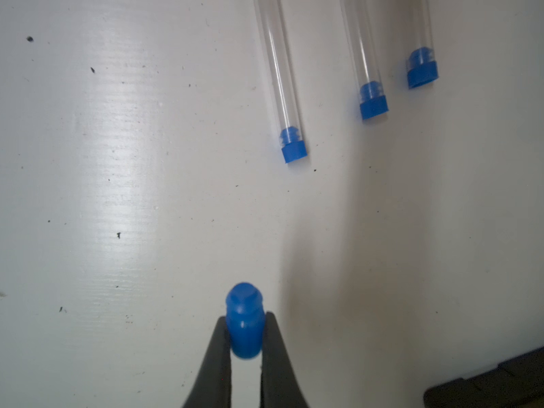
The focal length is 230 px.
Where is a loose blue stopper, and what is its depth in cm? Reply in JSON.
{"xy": [243, 321], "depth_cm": 8.1}
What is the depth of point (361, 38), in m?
0.157
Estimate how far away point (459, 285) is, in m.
0.187
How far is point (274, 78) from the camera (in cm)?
15.6
